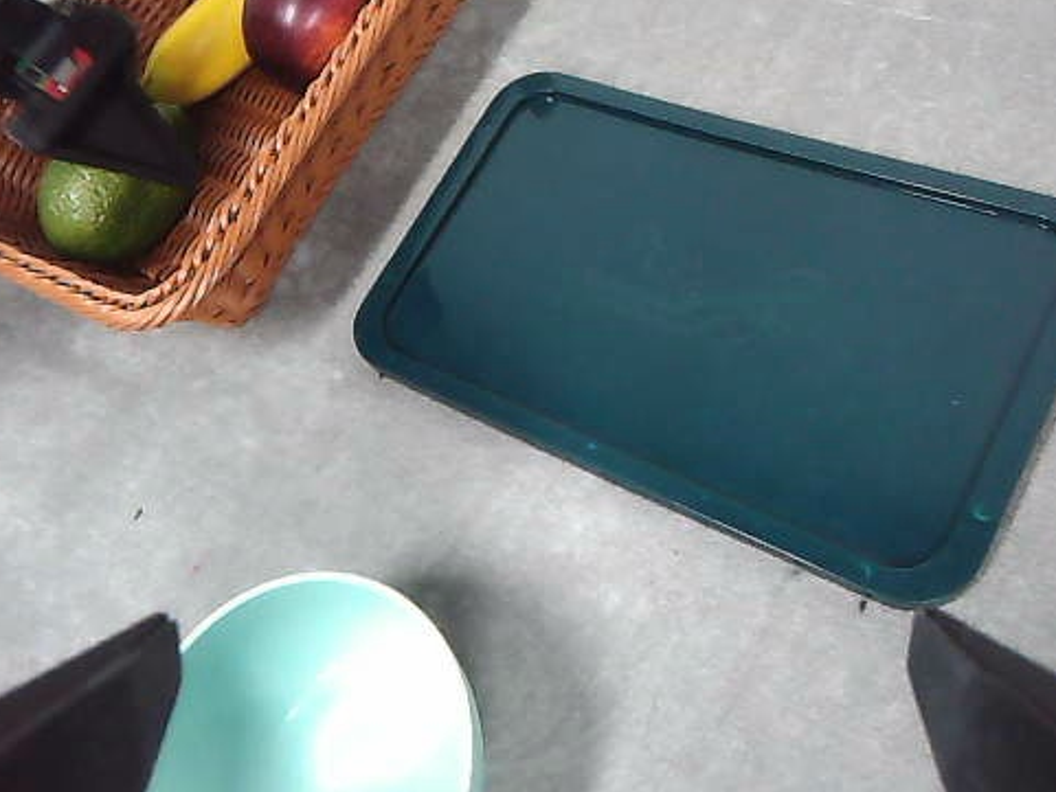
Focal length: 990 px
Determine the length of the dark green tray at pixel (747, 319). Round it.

Somewhere around 0.27 m.

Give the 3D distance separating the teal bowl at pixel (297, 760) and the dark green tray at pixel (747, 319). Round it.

They're about 0.24 m apart.

